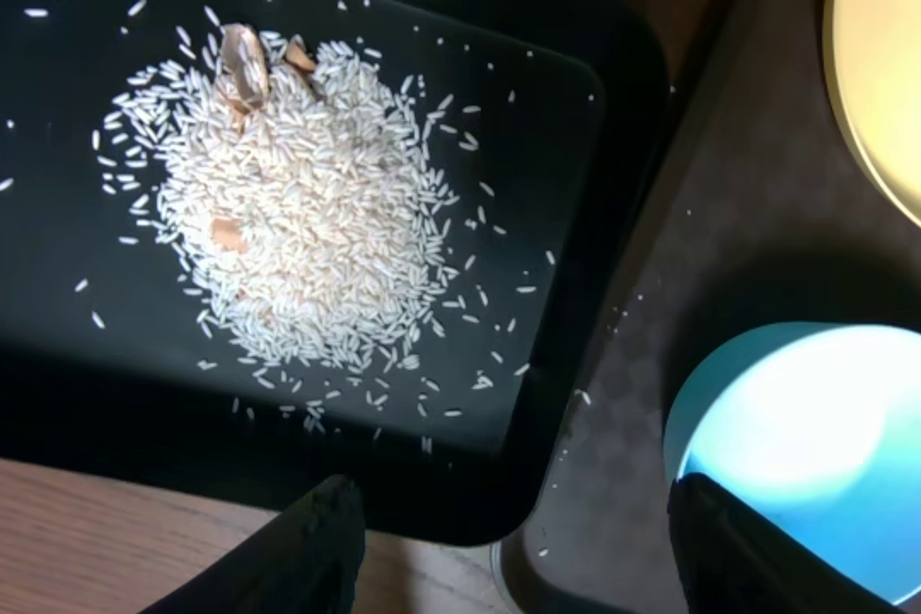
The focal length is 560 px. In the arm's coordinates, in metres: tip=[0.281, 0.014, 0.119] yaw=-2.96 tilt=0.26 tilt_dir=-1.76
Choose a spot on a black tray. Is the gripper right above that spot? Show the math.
Black tray: at (92, 401)
Spot straight below the gripper: (480, 324)
Error right in the image ≈ -0.149 m
Error up in the image ≈ -0.029 m
Image right, in the arm's axes = (cos(yaw), sin(yaw)) = (cos(-2.96), sin(-2.96)) = (-0.984, -0.181)
Image up, in the arm's axes = (-sin(yaw), cos(yaw)) = (0.181, -0.984)
Move = error right × image right + error up × image up = -0.149 × (-0.984, -0.181) + (-0.029) × (0.181, -0.984) = (0.141, 0.056) m
Goal = tip + move = (0.281, 0.014) + (0.141, 0.056) = (0.422, 0.070) m
Length of the move = √(0.141² + 0.056²) = 0.152 m
Lined up (within 0.02 m)? 0.152 ≥ 0.02, so no
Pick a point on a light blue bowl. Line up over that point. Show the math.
Light blue bowl: at (833, 418)
Spot straight below the gripper: (480, 324)
Error right in the image ≈ 0.153 m
Error up in the image ≈ -0.042 m
Image right, in the arm's axes = (cos(yaw), sin(yaw)) = (cos(-2.96), sin(-2.96)) = (-0.984, -0.181)
Image up, in the arm's axes = (-sin(yaw), cos(yaw)) = (0.181, -0.984)
Move = error right × image right + error up × image up = 0.153 × (-0.984, -0.181) + (-0.042) × (0.181, -0.984) = (-0.158, 0.014) m
Goal = tip + move = (0.281, 0.014) + (-0.158, 0.014) = (0.123, 0.028) m
Length of the move = √((-0.158)² + 0.014²) = 0.159 m
Lined up before moving (within 0.02 m)? 0.159 ≥ 0.02, so no
